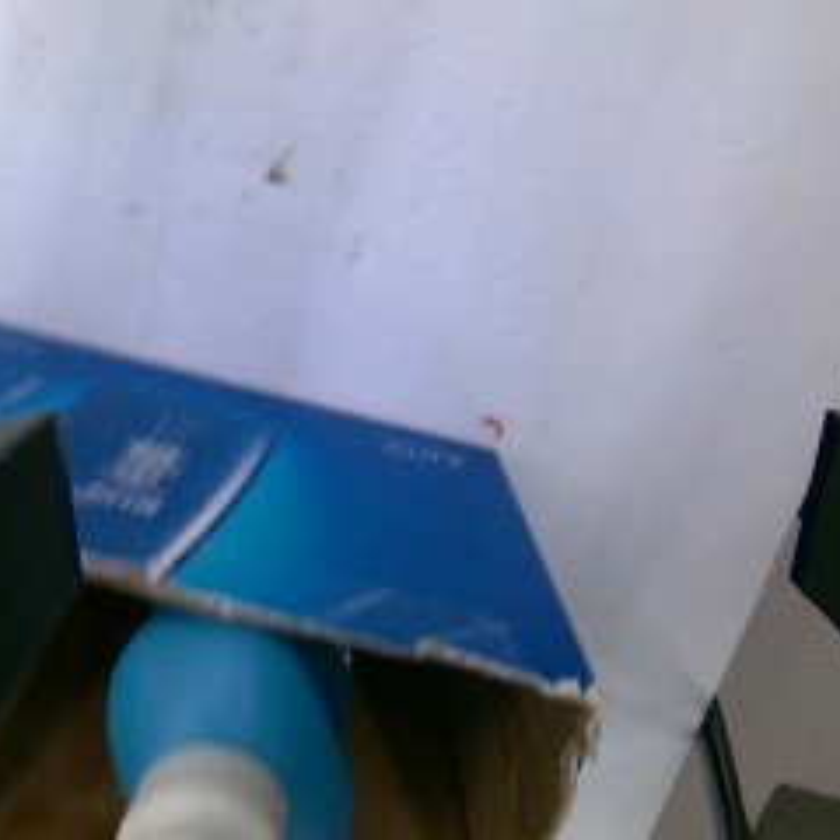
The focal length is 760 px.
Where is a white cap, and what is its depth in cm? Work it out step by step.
Location: (211, 796)
Edges: (138, 791), (281, 791)
Apparent size = 281 - 138 = 143 px
Real size ≈ 2.9 cm
Depth = focal length * real size / apparent size = 760 * 2.9 / 143 = 15.4 cm
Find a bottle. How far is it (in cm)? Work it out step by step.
Location: (229, 691)
Edges: (110, 724), (341, 724)
Apparent size = 341 - 110 = 231 px
Real size ≈ 5.3 cm
Depth = focal length * real size / apparent size = 760 * 5.3 / 231 = 17.4 cm
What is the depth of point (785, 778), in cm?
120.3
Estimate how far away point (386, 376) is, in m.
0.32
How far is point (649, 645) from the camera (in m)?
0.36
